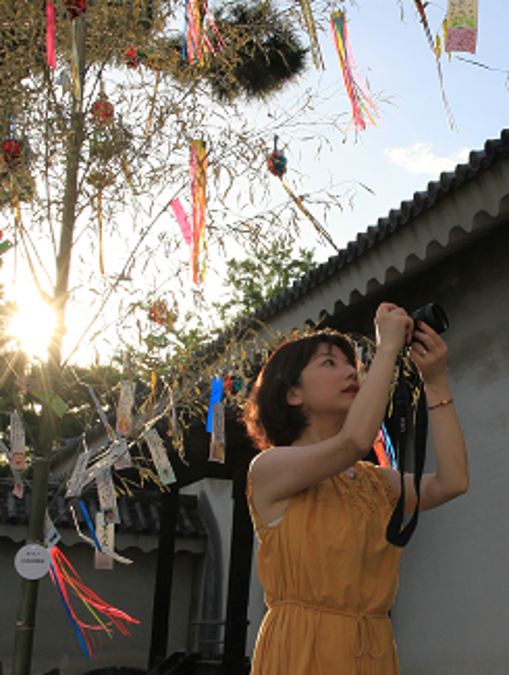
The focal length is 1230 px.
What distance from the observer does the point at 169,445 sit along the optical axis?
1142 cm

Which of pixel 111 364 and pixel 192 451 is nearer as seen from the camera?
pixel 111 364

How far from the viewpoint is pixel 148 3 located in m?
4.61

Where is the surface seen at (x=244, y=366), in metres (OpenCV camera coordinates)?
(-0.05, 0.15, 6.18)

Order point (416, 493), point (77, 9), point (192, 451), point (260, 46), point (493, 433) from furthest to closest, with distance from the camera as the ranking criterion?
point (192, 451) > point (493, 433) > point (260, 46) > point (77, 9) > point (416, 493)

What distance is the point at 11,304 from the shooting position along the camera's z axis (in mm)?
4431

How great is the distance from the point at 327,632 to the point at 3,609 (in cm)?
1376

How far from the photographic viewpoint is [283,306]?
933 cm

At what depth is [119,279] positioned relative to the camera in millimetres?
4588

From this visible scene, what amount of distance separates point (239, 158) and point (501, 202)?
200 cm

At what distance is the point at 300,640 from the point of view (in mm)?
2233

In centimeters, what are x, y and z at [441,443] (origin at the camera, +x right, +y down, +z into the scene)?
(38, 22, 249)

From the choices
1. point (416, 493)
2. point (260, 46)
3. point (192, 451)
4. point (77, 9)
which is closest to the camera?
point (416, 493)

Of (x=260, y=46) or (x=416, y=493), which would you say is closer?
(x=416, y=493)

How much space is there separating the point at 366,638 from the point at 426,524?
6.36 m

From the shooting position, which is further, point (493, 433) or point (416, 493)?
point (493, 433)

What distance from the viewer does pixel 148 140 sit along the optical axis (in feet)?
15.2

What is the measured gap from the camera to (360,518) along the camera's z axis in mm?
2314

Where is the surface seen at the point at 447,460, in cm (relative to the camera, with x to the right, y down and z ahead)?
(40, 25, 249)

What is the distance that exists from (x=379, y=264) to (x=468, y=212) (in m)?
1.16

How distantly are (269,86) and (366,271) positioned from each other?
143 centimetres

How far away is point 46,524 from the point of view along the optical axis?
4122 mm

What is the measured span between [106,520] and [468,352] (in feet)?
11.7
